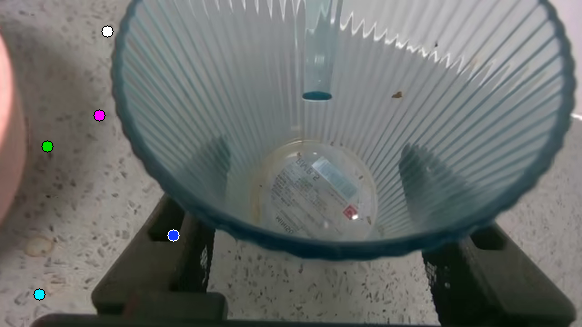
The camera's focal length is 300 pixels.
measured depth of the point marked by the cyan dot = 13cm.
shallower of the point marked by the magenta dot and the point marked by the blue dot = The point marked by the blue dot.
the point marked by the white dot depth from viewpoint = 19cm.
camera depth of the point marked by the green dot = 15cm.
